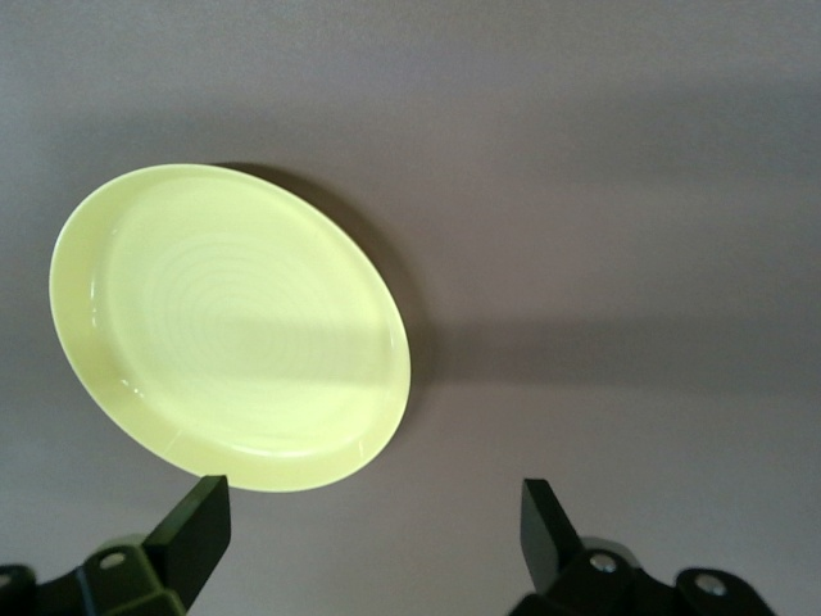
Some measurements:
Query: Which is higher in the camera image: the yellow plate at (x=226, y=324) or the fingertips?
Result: the yellow plate at (x=226, y=324)
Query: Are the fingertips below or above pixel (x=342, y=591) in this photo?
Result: above
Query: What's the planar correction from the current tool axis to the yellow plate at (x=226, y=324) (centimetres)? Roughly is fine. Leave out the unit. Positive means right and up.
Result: [-9, 4]
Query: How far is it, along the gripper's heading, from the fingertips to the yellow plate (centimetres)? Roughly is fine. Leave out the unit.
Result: 10
